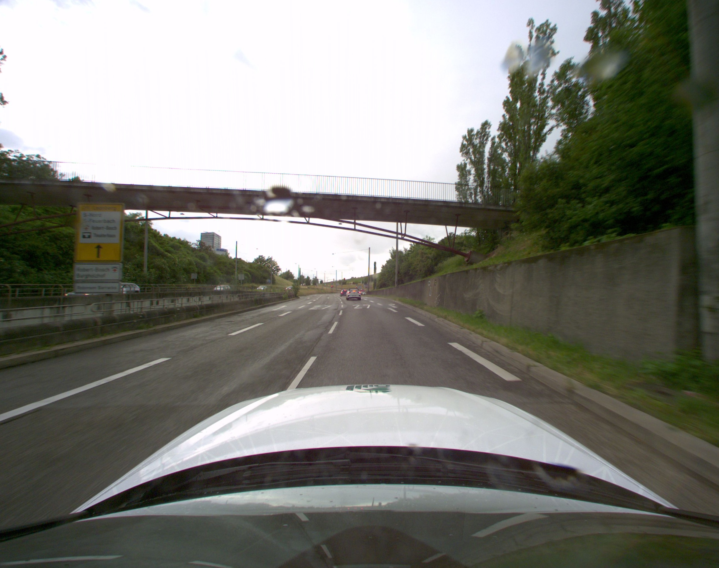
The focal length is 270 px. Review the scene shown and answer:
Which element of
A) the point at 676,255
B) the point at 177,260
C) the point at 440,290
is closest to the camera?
the point at 676,255

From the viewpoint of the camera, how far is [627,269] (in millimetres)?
4508

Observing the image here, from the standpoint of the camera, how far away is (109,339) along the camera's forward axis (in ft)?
26.8

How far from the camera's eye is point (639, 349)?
13.7 ft

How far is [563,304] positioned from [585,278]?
0.77 meters

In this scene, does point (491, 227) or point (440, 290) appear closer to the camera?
point (440, 290)

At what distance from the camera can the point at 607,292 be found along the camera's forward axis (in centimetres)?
485

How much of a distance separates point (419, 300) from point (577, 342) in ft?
52.7

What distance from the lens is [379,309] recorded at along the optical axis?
1756 cm

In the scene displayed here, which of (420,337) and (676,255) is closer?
(676,255)

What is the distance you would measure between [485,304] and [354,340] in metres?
5.55

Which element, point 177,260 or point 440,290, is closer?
point 440,290

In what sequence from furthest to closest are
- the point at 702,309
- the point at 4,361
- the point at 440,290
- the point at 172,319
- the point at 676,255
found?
1. the point at 440,290
2. the point at 172,319
3. the point at 4,361
4. the point at 676,255
5. the point at 702,309

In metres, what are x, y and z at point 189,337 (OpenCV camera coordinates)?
(-5.55, 1.74, 8.55)

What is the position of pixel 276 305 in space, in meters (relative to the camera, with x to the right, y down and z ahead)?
(-8.08, 2.09, 24.77)

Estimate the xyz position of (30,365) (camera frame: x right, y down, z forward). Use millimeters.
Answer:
(-7309, 1792, 5883)

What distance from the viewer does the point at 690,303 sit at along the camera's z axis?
12.3 ft

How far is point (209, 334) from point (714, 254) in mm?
11551

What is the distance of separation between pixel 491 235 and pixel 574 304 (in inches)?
658

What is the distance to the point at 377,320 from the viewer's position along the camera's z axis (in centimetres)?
1230

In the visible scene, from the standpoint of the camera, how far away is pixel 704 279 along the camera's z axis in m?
3.50

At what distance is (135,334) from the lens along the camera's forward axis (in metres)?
8.98

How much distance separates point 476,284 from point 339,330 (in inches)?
236
